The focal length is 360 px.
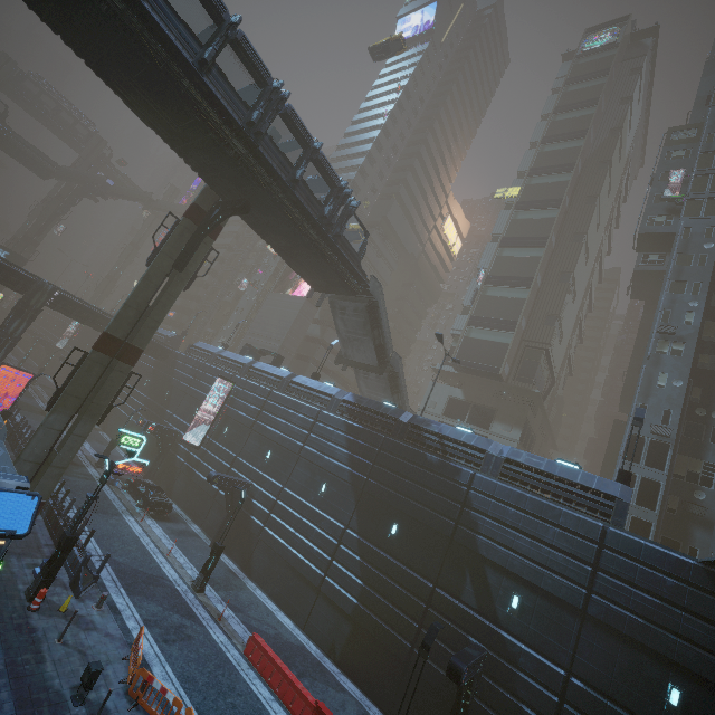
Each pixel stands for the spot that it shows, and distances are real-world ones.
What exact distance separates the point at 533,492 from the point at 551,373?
104 ft

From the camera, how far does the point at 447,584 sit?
58.4 ft

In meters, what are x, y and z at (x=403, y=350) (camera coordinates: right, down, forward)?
(9.20, -1.44, 70.94)

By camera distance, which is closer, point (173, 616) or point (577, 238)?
point (173, 616)

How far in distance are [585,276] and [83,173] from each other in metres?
80.2

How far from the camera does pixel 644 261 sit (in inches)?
1615

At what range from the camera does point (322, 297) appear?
3011 cm

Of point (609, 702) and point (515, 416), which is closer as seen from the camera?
point (609, 702)

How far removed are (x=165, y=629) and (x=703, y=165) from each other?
182 ft

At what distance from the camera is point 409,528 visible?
19922 mm

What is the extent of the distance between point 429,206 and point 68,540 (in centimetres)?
6691

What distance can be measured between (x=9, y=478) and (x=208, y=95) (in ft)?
53.6

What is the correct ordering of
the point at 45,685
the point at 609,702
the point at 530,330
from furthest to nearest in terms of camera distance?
1. the point at 530,330
2. the point at 609,702
3. the point at 45,685

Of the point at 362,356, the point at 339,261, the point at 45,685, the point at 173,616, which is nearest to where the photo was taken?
the point at 45,685

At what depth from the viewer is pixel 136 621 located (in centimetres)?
1512

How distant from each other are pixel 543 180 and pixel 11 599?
2379 inches

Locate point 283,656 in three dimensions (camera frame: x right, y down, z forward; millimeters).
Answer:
(-3614, 14537, 17391)

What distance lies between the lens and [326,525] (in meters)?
22.3

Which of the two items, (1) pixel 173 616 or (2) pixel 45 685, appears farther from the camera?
(1) pixel 173 616

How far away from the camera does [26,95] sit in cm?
6469

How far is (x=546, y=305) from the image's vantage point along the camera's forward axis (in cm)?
4231

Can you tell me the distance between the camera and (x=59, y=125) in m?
69.2

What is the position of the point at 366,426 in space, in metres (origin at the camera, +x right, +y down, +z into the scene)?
(0.68, 4.91, 25.55)
